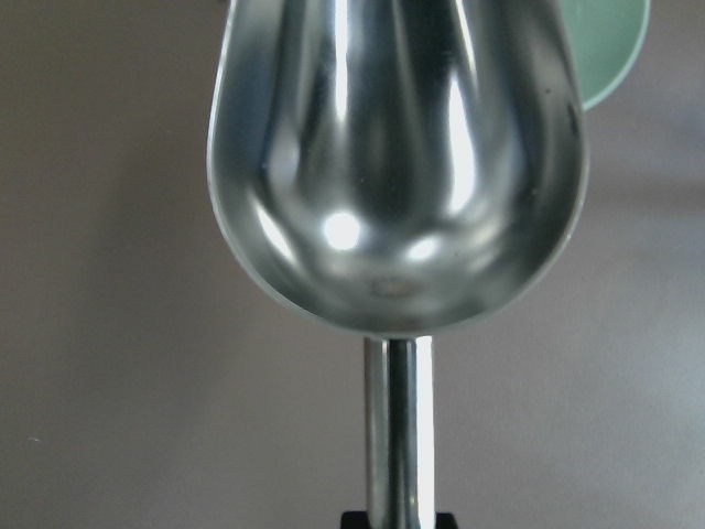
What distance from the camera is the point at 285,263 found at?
0.416 feet

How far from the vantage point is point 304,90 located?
130mm

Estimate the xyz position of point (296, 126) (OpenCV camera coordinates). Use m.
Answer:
(-0.015, -0.035, 0.130)

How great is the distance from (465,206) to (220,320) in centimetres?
24.9

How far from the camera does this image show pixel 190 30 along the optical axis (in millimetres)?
307

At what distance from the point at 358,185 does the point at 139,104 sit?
0.780 ft

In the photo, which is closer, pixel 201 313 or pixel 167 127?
pixel 167 127

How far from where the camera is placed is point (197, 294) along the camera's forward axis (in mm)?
335

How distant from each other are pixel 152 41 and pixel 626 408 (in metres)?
0.436

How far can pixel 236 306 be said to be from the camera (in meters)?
0.341

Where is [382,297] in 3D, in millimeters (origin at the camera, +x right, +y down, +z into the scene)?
(7, 8, 123)

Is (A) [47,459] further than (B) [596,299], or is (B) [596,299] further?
(B) [596,299]

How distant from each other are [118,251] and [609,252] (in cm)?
34.8

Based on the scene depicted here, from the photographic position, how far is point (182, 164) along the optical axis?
1.049ft

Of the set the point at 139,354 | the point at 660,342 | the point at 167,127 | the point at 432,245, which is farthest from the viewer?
the point at 660,342

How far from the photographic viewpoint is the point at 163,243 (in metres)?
0.326

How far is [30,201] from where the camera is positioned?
0.308 metres

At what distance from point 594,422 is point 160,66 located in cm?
40.9

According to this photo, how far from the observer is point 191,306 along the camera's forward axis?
336 millimetres

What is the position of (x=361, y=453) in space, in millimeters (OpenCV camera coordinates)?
(6, 141, 376)

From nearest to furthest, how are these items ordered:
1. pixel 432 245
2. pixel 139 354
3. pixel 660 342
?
1. pixel 432 245
2. pixel 139 354
3. pixel 660 342

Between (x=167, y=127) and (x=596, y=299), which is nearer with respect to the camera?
(x=167, y=127)
